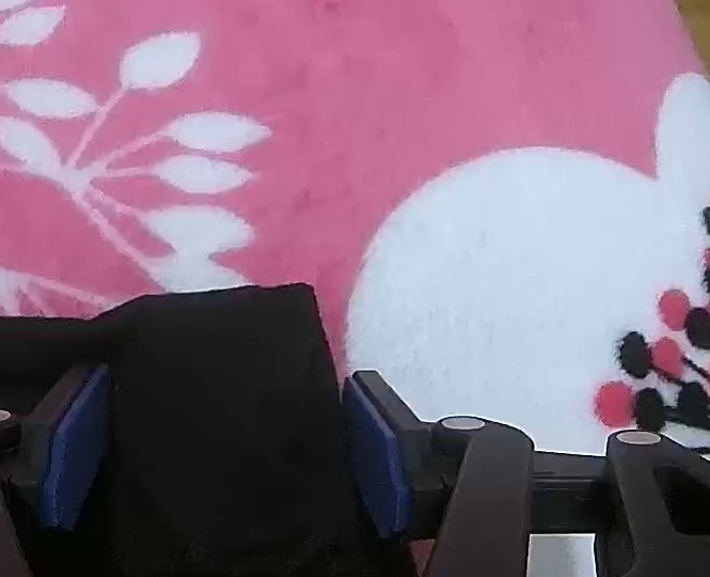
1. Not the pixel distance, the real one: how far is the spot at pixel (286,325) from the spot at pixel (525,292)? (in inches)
It's about 2 inches.
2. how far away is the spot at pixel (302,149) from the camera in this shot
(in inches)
I'd estimate 7 inches.
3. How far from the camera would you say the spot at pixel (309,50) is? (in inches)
Somewhere near 8 inches.
